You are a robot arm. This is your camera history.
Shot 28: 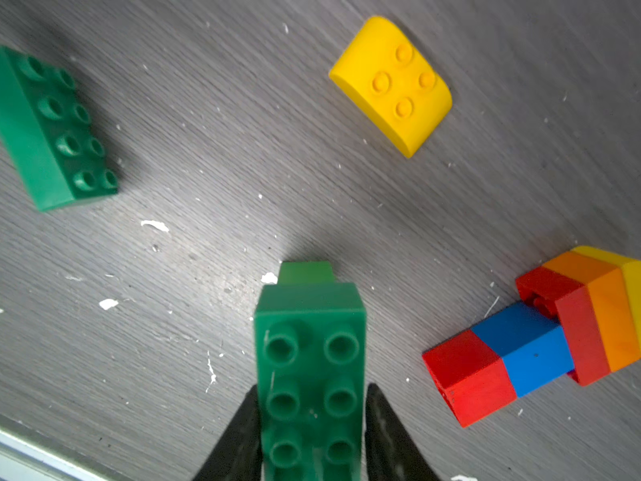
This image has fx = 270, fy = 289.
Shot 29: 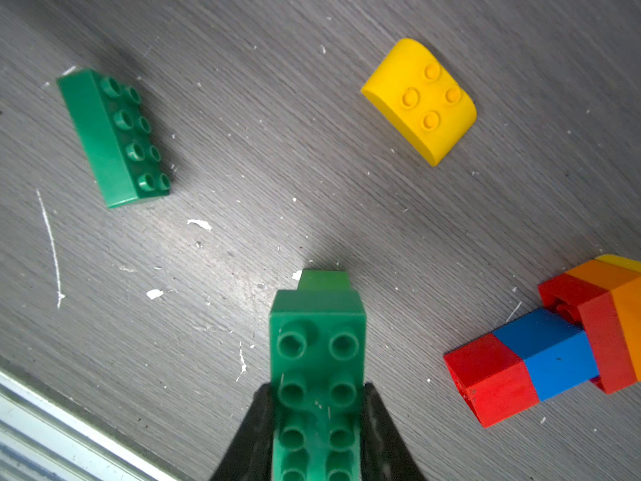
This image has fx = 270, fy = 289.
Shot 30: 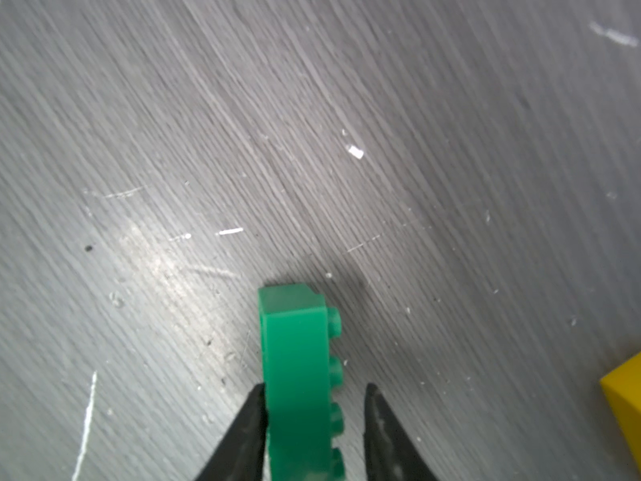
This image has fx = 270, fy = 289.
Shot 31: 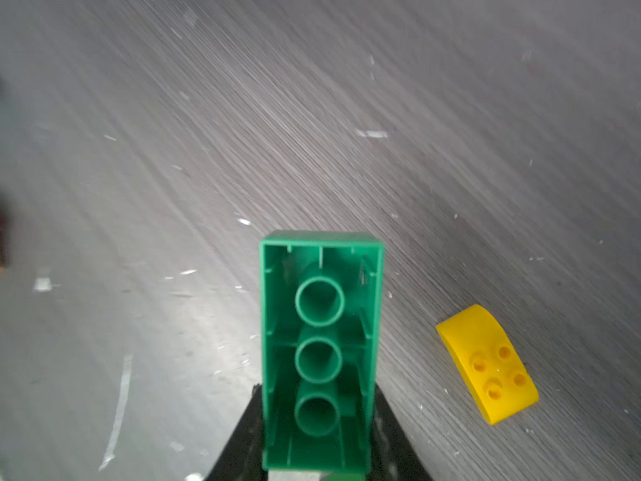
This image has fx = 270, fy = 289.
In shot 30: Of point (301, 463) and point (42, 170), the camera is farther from point (42, 170).
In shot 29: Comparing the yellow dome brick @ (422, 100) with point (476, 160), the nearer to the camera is the yellow dome brick @ (422, 100).
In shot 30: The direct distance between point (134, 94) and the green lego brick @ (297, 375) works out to 0.106 m.
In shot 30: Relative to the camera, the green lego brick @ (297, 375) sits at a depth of 0.073 m.
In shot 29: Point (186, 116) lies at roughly 0.166 m from the camera.
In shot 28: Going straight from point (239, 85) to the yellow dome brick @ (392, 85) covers 0.081 m.
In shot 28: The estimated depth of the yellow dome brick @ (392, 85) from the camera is 0.133 m.
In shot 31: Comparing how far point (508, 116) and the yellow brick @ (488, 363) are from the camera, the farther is point (508, 116).
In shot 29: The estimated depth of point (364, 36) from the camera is 0.156 m.
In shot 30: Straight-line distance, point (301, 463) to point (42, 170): 0.127 m.
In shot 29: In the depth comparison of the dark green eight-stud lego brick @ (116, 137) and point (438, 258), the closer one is the dark green eight-stud lego brick @ (116, 137).
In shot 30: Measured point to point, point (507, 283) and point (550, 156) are 0.052 m apart.
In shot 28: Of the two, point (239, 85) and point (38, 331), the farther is point (38, 331).
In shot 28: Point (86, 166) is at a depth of 0.139 m.
